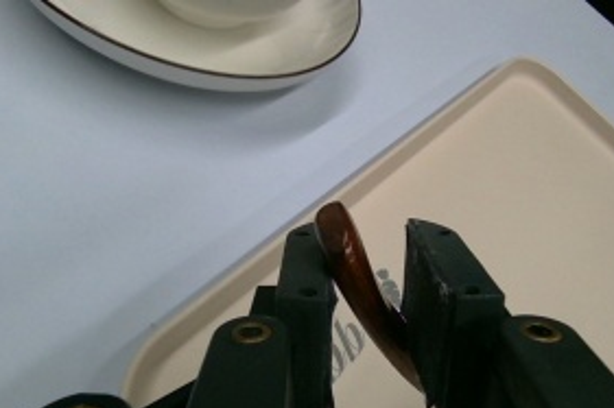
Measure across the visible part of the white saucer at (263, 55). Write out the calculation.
Real size ~ 12.1 cm
Edge pixels: (86, 45), (348, 45)
Apparent size = 348 - 86 = 262 px
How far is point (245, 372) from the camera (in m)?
0.066
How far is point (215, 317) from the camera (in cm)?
17.9
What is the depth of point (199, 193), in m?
0.204
